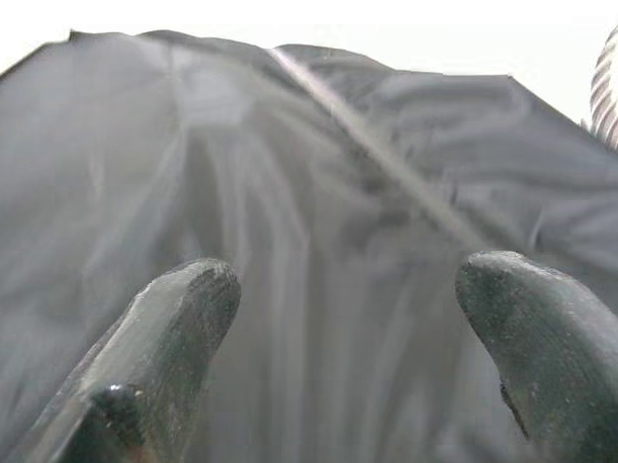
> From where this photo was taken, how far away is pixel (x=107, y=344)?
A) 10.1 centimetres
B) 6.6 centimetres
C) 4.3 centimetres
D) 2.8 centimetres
B
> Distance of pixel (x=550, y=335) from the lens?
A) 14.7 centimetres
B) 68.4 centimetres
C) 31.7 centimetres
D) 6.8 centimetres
D
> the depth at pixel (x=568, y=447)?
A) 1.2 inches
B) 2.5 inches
B
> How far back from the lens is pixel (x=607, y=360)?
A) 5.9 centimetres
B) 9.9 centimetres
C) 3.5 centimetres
A
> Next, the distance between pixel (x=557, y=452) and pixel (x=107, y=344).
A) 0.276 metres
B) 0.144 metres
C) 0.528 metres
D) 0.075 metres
D
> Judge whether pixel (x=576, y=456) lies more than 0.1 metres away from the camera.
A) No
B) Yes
A
